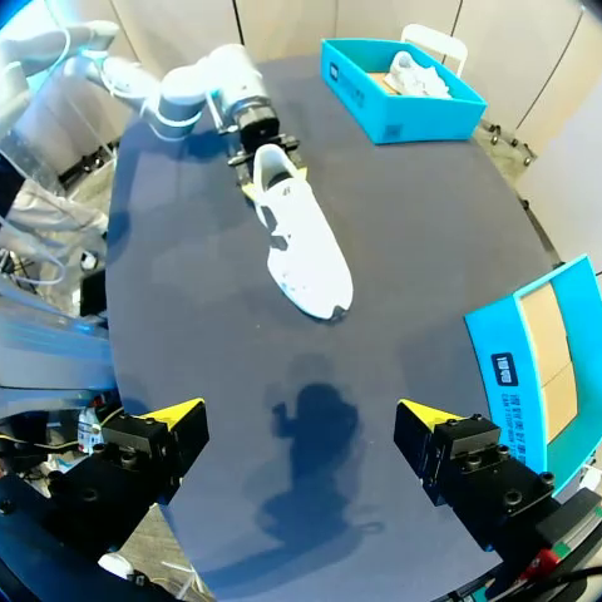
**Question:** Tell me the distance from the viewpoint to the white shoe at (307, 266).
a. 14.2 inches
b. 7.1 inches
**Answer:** a

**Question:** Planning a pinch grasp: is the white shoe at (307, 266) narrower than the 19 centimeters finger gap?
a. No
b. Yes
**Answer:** b

